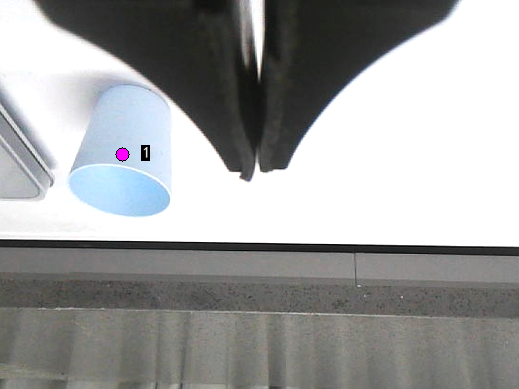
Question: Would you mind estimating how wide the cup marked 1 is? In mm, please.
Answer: 67 mm

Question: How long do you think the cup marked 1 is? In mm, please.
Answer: 101 mm

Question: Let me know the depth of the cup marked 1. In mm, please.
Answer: 321 mm

